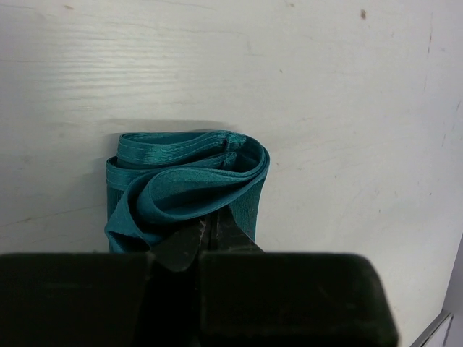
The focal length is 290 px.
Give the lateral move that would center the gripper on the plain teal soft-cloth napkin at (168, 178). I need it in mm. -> Left by 17 mm
